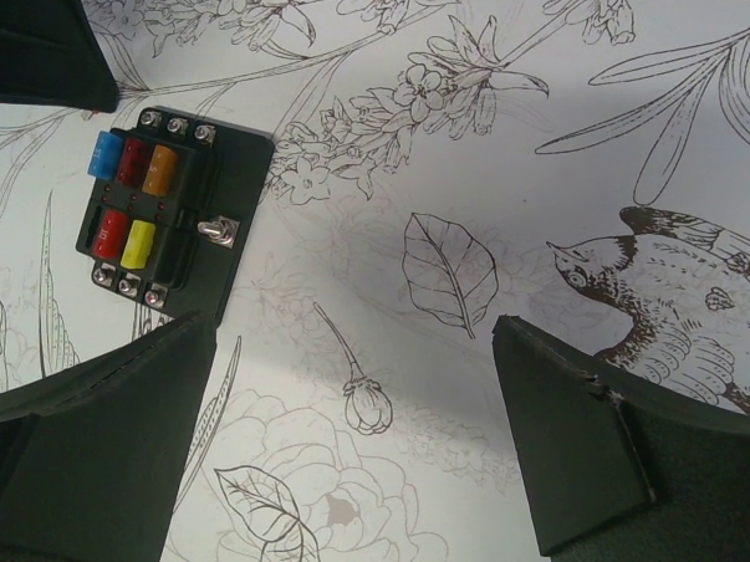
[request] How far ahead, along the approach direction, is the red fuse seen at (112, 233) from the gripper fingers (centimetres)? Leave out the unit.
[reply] 5.3
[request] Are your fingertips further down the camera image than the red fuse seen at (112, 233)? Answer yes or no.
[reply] Yes.
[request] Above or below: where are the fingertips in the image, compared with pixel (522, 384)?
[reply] Above.
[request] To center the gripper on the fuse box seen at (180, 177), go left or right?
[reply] left
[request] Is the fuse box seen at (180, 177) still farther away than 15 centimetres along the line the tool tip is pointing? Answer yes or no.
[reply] No.
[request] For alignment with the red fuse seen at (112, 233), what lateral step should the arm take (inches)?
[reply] left: 3.7
